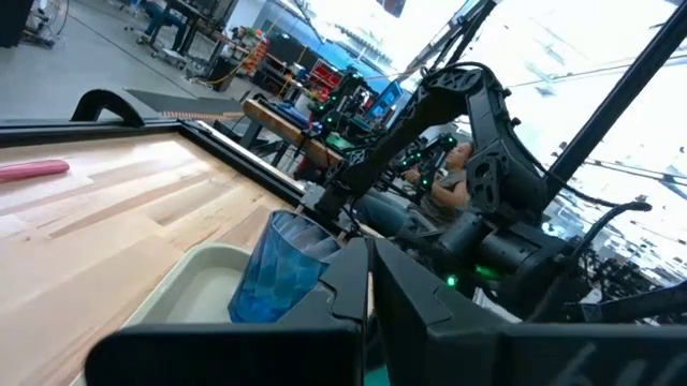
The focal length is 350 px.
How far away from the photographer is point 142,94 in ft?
10.86

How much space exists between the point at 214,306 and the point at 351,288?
324mm

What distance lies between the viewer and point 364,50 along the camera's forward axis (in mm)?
4782

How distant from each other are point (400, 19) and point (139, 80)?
10.776 feet

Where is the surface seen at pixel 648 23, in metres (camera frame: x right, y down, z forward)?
(2.335, -1.331, 2.654)

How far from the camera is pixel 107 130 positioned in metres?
0.52

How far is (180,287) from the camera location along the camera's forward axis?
1.130ft

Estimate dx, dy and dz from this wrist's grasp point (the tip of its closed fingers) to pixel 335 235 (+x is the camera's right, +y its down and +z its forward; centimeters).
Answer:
(-3.2, 6.5, 62.6)

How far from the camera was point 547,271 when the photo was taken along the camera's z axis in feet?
1.01

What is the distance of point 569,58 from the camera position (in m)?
3.81

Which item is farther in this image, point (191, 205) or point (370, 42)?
point (370, 42)

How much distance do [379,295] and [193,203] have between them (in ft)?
1.55

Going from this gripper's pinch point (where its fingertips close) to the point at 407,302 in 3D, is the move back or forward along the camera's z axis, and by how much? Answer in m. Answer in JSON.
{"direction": "back", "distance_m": 0.042}

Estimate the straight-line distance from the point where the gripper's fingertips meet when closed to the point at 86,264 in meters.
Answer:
0.32

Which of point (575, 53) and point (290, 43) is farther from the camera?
point (290, 43)

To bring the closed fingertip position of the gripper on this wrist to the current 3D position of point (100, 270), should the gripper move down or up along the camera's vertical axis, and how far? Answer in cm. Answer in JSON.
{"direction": "down", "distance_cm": 4.9}

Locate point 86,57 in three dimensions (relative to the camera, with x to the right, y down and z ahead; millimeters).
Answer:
(-2530, -1350, 3352)

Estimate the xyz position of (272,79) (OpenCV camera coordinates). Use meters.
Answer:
(-1.043, -1.639, 4.911)

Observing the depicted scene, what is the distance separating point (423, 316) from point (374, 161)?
64.8 centimetres

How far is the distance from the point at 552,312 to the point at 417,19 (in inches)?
195.98

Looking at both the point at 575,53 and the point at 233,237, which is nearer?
the point at 233,237

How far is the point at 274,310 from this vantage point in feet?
1.03

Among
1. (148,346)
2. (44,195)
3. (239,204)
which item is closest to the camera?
(148,346)

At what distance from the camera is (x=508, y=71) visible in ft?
13.69

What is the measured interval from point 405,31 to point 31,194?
4.95 meters

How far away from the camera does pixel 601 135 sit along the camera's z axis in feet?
2.24

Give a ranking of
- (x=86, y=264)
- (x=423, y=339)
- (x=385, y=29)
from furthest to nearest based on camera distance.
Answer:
(x=385, y=29) → (x=86, y=264) → (x=423, y=339)
